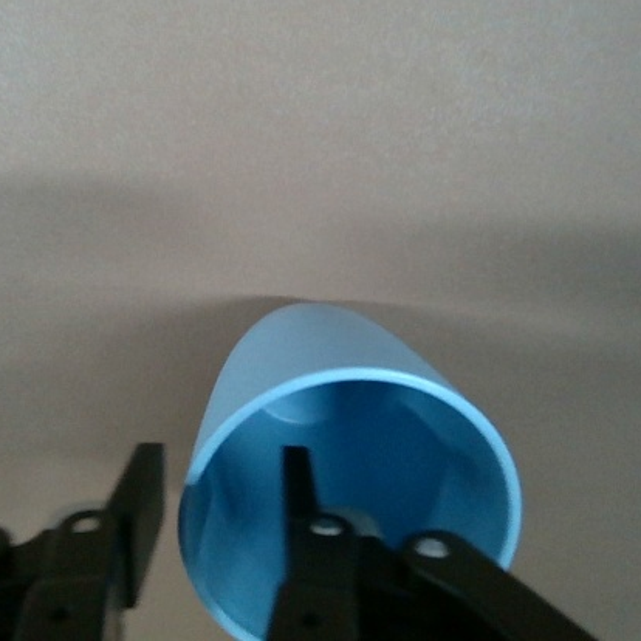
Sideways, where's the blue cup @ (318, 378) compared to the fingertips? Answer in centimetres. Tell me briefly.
That's 2.3 centimeters to the right.
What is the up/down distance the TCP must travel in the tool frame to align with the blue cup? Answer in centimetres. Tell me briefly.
About 4.2 centimeters up.
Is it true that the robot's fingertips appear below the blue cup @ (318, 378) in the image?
Yes.
